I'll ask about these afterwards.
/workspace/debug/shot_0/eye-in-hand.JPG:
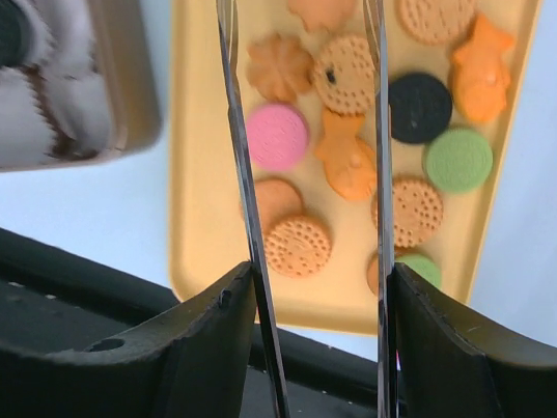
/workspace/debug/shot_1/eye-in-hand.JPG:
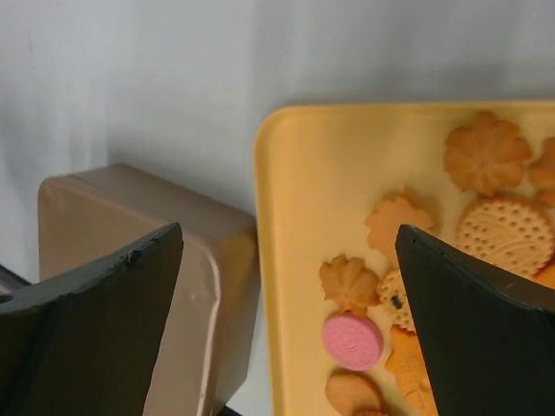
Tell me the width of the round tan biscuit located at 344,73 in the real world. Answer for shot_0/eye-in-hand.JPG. 3.9 cm.
